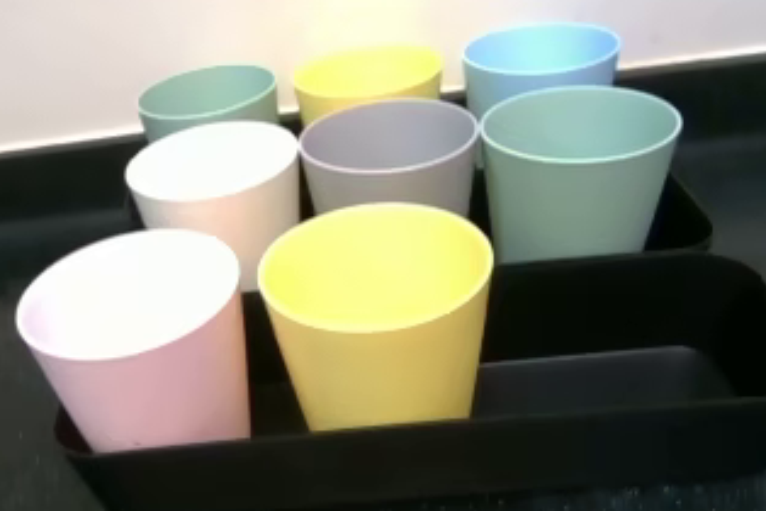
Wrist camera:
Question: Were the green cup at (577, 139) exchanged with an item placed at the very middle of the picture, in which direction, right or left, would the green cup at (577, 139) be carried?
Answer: Left.

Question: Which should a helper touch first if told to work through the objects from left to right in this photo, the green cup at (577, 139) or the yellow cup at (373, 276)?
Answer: The yellow cup.

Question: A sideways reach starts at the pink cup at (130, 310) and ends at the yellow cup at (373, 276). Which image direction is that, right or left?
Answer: Right.

